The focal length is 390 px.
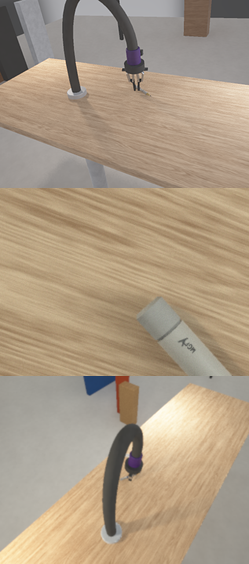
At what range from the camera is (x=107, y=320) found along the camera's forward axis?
15.0cm

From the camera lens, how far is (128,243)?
146 millimetres

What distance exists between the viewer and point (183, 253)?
14.3 centimetres

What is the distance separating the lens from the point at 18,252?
0.15m

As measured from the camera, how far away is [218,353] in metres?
0.14

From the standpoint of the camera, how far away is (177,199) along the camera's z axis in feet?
0.47

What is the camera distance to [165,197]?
14.3 centimetres

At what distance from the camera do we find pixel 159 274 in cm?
14.6
